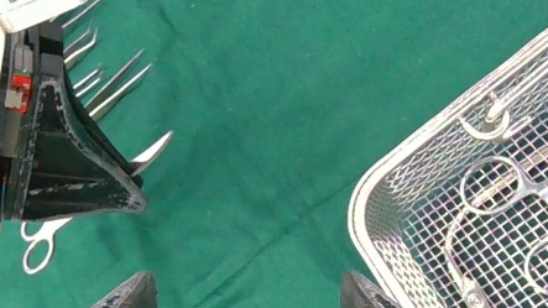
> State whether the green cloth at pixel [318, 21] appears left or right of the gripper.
Right!
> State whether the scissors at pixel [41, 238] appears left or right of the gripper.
Left!
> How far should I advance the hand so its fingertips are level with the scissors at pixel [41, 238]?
The scissors at pixel [41, 238]: 178 millimetres.
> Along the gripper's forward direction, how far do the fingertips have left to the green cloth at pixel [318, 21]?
About 230 millimetres.
